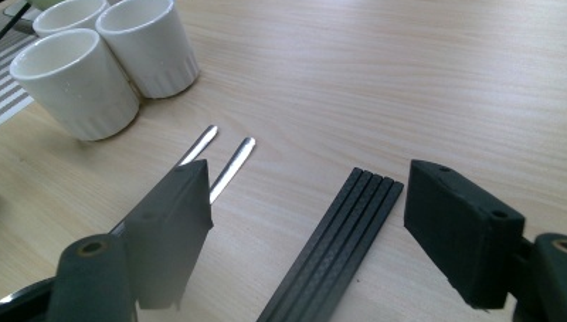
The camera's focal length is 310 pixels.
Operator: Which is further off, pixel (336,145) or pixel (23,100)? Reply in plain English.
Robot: The farther one is pixel (23,100).
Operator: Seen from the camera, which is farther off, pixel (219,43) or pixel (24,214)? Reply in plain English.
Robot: Pixel (219,43) sits farther back.
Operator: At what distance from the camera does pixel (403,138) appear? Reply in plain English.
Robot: It's roughly 0.211 meters from the lens.
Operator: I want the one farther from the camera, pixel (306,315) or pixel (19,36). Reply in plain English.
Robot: Probably pixel (19,36).
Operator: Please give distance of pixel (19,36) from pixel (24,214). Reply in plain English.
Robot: Estimated: 0.335 meters.
